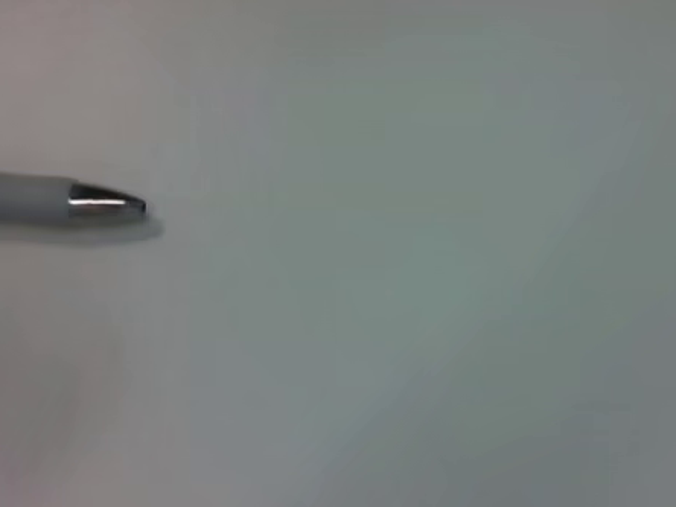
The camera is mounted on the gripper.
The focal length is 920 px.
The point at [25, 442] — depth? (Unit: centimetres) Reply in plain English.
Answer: It's about 22.0 cm away.
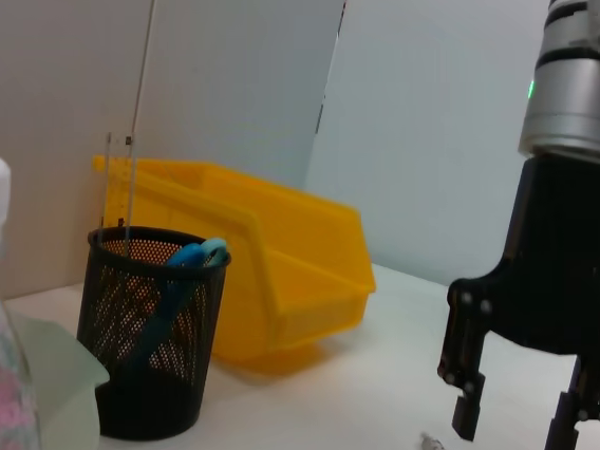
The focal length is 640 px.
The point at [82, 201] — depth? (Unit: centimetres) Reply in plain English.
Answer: It's about 56.1 cm away.
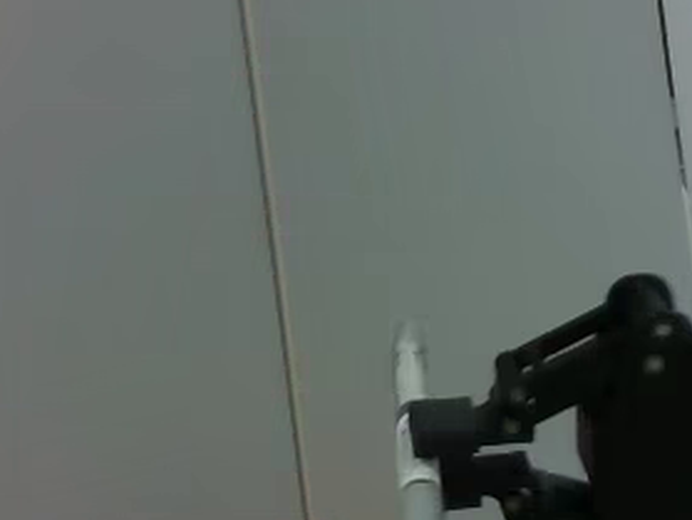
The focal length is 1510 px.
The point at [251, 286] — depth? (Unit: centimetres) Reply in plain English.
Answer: It's about 62.7 cm away.
